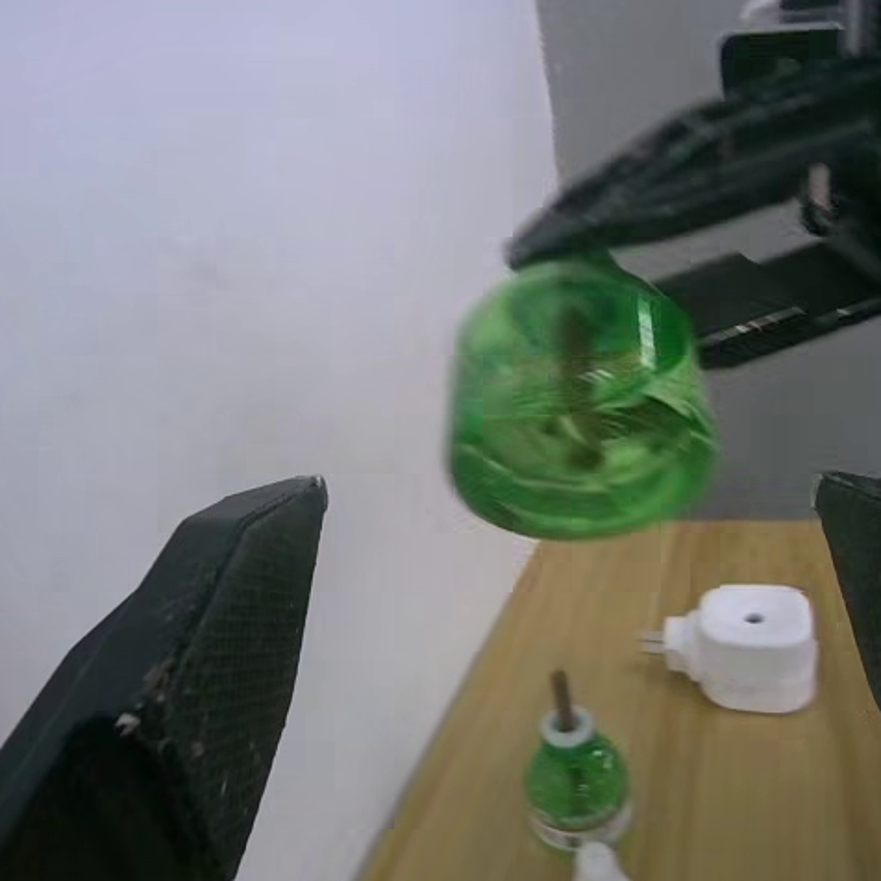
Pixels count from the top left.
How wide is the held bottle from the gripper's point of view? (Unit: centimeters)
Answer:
roughly 4.3 cm
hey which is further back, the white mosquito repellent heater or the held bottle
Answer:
the white mosquito repellent heater
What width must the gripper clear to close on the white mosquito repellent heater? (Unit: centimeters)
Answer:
roughly 8.9 cm
